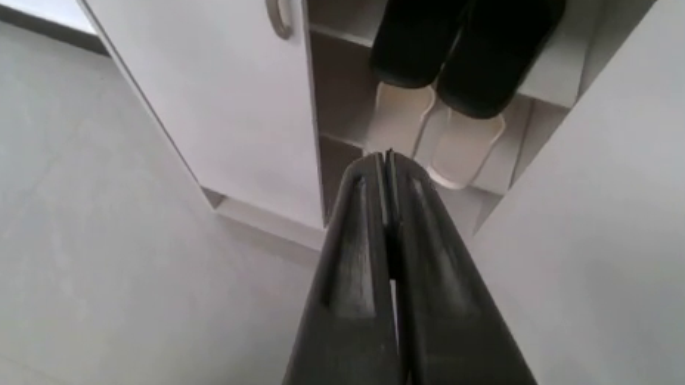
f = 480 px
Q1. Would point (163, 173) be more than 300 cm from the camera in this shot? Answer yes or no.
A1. No.

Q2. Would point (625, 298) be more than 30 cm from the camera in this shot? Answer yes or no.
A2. Yes.

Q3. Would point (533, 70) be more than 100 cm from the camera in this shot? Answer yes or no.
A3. No.

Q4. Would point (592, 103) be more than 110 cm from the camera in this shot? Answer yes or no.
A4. No.

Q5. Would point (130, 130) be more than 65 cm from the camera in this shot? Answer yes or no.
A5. Yes.

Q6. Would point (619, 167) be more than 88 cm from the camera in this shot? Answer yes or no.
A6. No.

